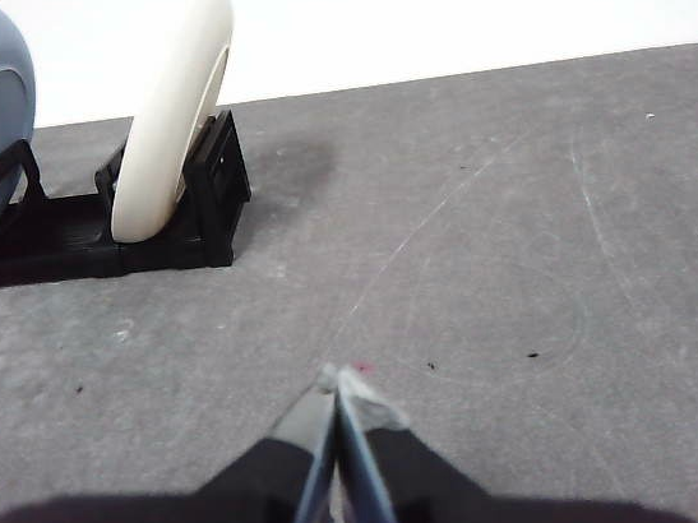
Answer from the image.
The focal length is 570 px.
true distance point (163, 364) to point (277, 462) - 265 millimeters
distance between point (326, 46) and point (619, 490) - 626 millimeters
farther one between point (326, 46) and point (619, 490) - Point (326, 46)
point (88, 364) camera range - 338 millimeters
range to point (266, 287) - 386 millimeters
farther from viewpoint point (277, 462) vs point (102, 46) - Point (102, 46)
